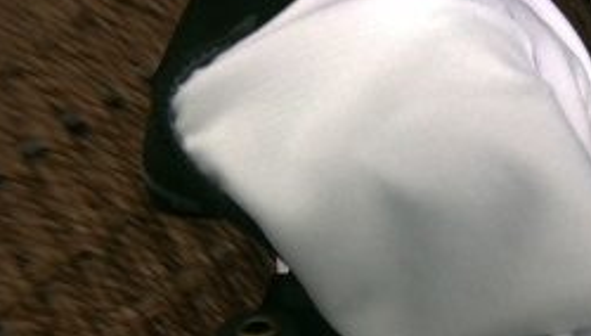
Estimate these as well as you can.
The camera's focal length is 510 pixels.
**Check whether the surface at (183, 171) lies at a greater depth than the surface at (202, 320).**
no

**Check whether the surface at (206, 185) lies at a greater depth than the surface at (147, 204).**
no

**what's the real distance the surface at (202, 320) to the surface at (206, 185)
Use inches.**
I'd say 3.1 in.

